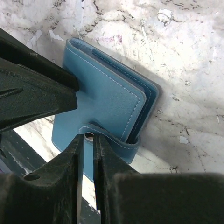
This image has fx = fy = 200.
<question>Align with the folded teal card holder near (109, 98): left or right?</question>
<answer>right</answer>
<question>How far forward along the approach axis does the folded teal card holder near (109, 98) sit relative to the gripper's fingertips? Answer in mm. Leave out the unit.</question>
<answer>11</answer>
